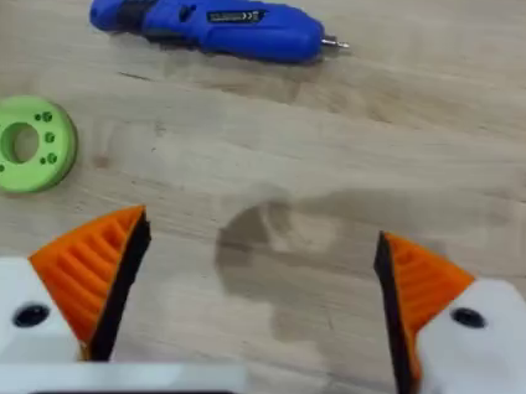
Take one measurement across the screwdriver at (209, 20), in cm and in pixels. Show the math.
Physical size ≈ 21.6 cm
Opposite edges: (92, 2), (334, 40)
Apparent size = √((334 − 92)² + (40 − 2)²) = 245 px
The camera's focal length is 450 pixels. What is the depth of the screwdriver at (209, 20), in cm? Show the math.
Depth = focal length × physical size / apparent size = 450 × 21.6 / 245 = 39.7 cm
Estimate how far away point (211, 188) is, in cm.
41.1
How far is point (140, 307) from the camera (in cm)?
41.0
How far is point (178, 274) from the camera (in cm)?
40.8
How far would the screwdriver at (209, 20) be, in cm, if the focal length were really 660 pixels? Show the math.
Depth = focal length × physical size / apparent size = 660 × 21.6 / 245 = 58.2 cm
